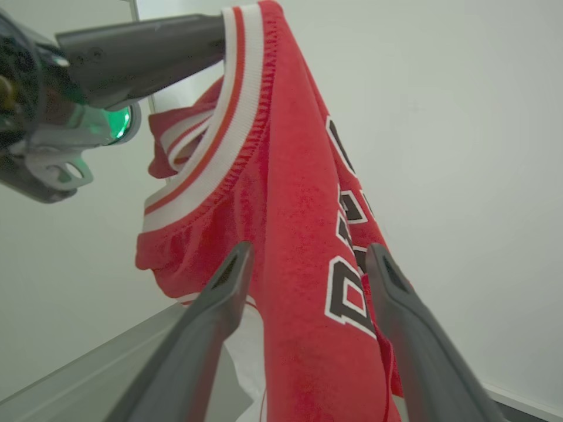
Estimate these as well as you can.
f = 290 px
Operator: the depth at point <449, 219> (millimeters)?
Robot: About 491 millimeters.
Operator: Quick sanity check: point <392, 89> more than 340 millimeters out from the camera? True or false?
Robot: True.
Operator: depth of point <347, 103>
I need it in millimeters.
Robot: About 571 millimeters.
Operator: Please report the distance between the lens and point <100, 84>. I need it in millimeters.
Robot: About 112 millimeters.
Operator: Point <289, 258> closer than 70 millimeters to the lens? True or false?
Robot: False.
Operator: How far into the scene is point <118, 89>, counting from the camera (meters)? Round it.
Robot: About 0.12 meters.
